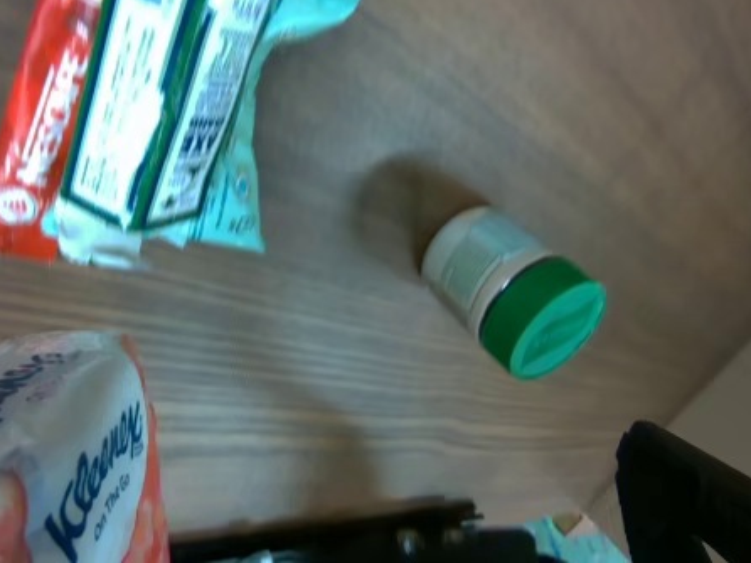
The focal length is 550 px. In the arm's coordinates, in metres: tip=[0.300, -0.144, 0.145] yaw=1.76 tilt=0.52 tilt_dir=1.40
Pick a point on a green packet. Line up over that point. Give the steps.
Green packet: at (186, 193)
Where the gripper would land: (183, 201)
Gap right in the picture ≈ 0.001 m
Gap up in the picture ≈ 0.001 m
Picture right, in the arm's axes = (cos(yaw), sin(yaw)) = (cos(1.76), sin(1.76)) = (-0.188, 0.982)
Picture up, in the arm's axes = (-sin(yaw), cos(yaw)) = (-0.982, -0.188)
Move = gap right * picture right + gap up * picture up = 0.001 * (-0.188, 0.982) + 0.001 * (-0.982, -0.188) = (-0.001, 0.001) m
Goal = tip + move = (0.300, -0.144) + (-0.001, 0.001) = (0.299, -0.143) m
Length of the move = sqrt((-0.001)^2 + 0.001^2) = 0.001 m
Already lined up (within 0.02 m)? 0.001 < 0.02, so yes
